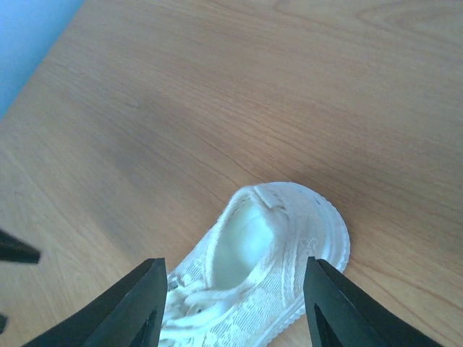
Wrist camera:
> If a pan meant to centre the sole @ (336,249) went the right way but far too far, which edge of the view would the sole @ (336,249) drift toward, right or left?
left
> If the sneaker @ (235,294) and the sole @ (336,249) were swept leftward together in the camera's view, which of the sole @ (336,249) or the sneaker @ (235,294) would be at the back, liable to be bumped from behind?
the sole
